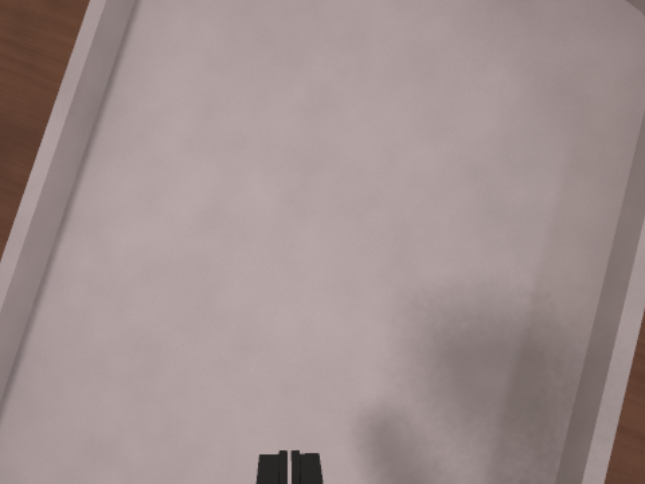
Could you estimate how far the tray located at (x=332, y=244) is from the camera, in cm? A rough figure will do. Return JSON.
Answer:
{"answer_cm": 22}
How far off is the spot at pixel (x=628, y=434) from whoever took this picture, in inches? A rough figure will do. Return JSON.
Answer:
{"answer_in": 8}
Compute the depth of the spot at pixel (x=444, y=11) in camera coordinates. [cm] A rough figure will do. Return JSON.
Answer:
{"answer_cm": 23}
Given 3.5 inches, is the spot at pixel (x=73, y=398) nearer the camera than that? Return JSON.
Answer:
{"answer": false}
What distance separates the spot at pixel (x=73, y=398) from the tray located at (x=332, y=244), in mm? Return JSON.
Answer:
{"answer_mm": 123}
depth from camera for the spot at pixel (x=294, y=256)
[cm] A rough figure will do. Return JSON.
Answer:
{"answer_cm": 22}
